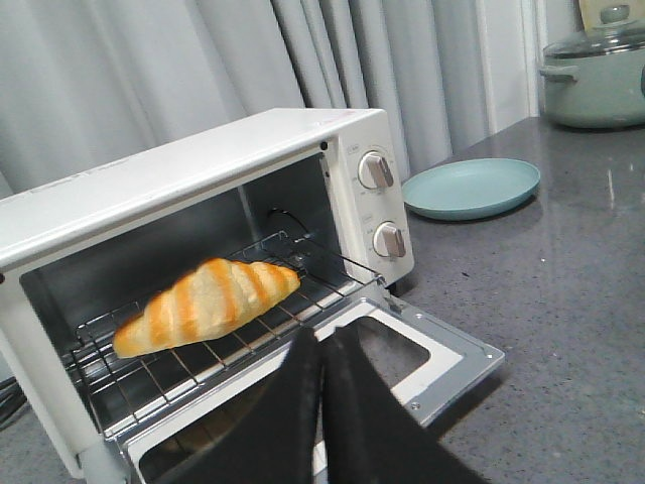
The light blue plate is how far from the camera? 75.1 centimetres, roughly.
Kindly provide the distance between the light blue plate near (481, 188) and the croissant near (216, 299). I get 50.3 centimetres.
